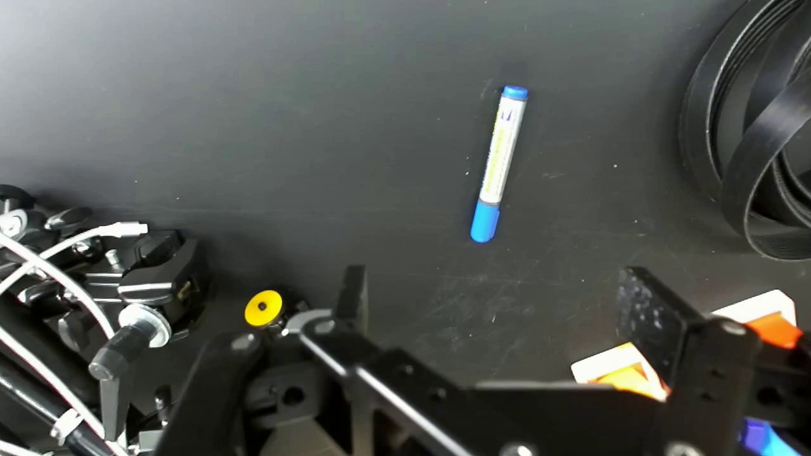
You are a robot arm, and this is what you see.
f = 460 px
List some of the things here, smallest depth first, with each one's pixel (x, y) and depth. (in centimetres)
- black metal clamp: [161, 282]; 31.7 cm
- black rubber belt: [758, 192]; 33.0 cm
- blue whiteboard marker: [512, 102]; 33.6 cm
- blue plastic object: [486, 216]; 38.4 cm
- yellow round cap: [266, 306]; 39.5 cm
- orange and white object: [772, 314]; 44.8 cm

